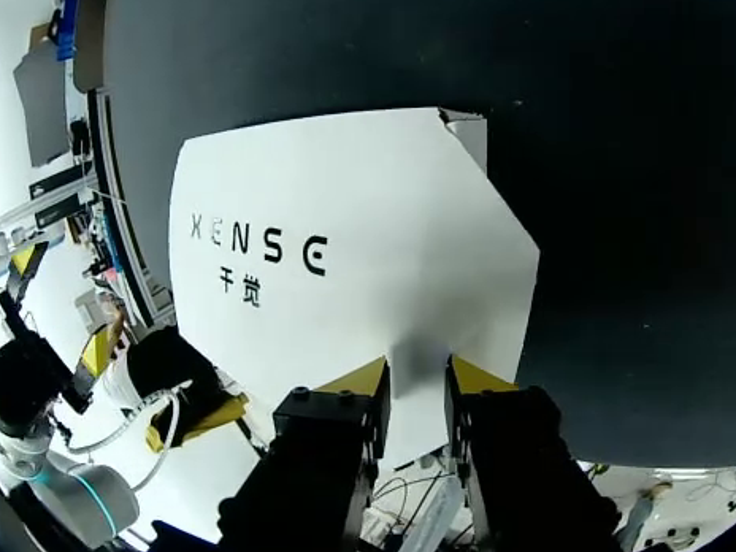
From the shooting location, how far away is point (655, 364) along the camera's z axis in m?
0.112

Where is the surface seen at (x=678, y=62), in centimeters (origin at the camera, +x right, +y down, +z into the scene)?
(10.8, -7.5, 6.1)

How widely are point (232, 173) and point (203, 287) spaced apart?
0.073 metres

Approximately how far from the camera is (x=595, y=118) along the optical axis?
0.092m

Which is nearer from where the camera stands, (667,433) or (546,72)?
(546,72)

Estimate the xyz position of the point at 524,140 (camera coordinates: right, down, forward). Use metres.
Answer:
(0.061, -0.053, 0.114)

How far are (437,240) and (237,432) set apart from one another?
5.014 metres

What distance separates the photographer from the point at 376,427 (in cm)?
8.7

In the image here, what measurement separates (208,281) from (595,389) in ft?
0.729

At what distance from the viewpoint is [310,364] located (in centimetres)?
14.4

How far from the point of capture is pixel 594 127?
9.4cm

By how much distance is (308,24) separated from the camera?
14.8 cm

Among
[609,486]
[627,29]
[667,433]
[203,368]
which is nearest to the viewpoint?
[627,29]

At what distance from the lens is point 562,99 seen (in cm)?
9.7

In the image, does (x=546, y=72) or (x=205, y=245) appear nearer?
(x=546, y=72)

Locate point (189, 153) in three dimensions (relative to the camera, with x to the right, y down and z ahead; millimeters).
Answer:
(-118, -74, 184)

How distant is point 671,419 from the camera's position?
4.51 inches

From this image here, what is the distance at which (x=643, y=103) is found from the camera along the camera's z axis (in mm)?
78

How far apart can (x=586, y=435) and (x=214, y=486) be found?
4.705 meters

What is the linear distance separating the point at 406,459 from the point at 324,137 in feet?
0.491

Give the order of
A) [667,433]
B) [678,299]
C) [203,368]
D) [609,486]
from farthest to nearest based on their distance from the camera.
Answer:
1. [203,368]
2. [609,486]
3. [667,433]
4. [678,299]

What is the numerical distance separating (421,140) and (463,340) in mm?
75

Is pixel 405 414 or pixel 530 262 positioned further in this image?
pixel 405 414
